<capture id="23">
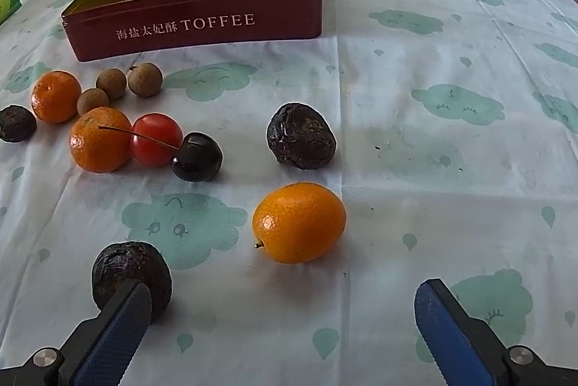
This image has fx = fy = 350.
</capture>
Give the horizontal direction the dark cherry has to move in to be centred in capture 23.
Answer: Right.
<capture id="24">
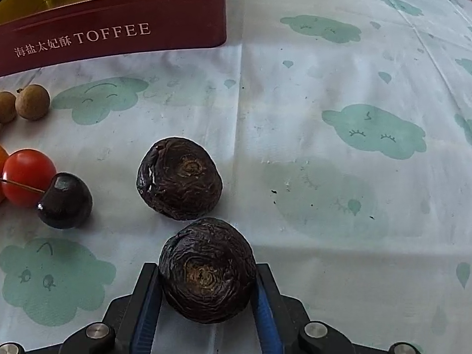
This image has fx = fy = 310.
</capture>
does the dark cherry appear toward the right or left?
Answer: Left.
